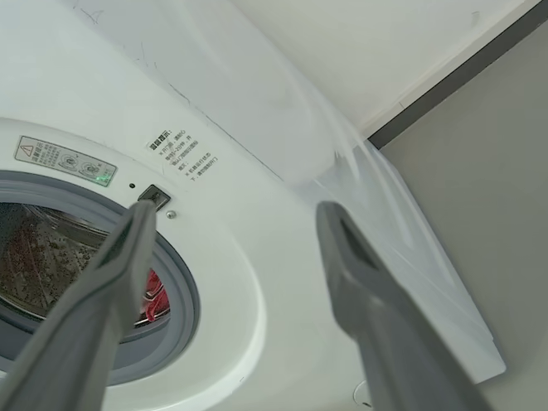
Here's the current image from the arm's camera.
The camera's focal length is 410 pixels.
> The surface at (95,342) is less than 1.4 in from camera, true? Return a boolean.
false
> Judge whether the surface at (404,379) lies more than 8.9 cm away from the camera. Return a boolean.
false
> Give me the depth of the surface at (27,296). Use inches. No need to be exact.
I'd say 24 in.
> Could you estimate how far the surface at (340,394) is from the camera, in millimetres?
The depth is 524 mm.
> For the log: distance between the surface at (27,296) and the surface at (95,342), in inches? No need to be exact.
About 26 in.
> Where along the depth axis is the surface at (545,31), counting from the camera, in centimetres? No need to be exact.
83 cm, roughly.
